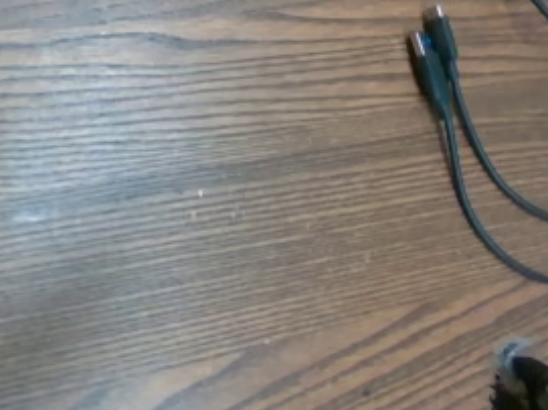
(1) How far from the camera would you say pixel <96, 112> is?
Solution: The depth of pixel <96, 112> is 291mm.
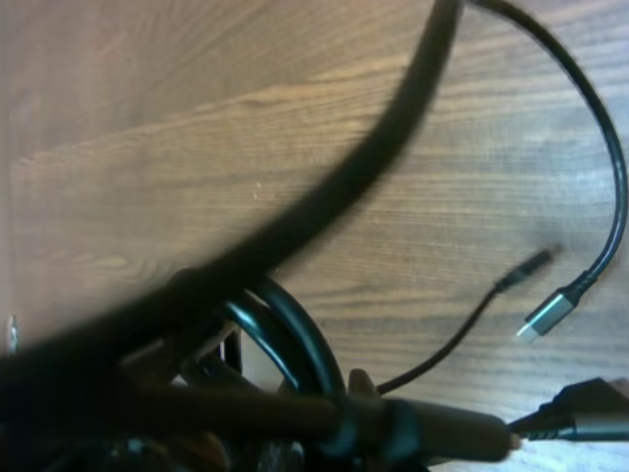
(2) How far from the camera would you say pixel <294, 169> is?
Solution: The depth of pixel <294, 169> is 359mm.
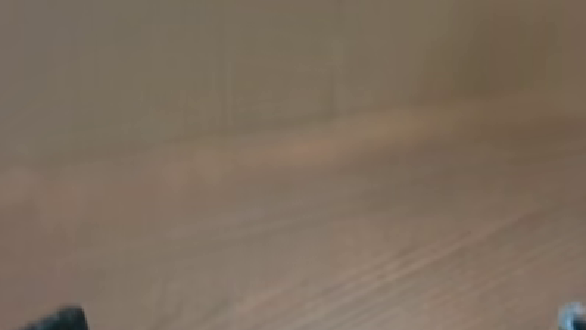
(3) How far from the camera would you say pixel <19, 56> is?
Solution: The depth of pixel <19, 56> is 500mm.
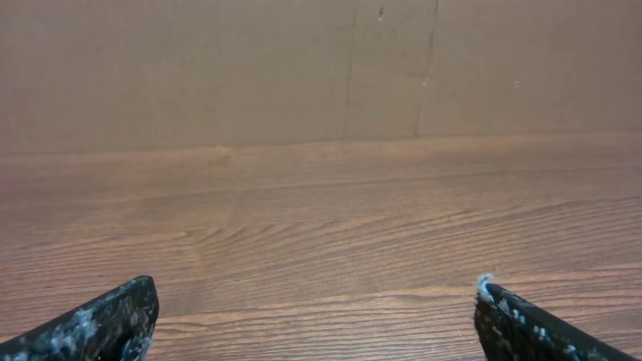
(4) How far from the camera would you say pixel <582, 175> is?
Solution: The depth of pixel <582, 175> is 528mm.
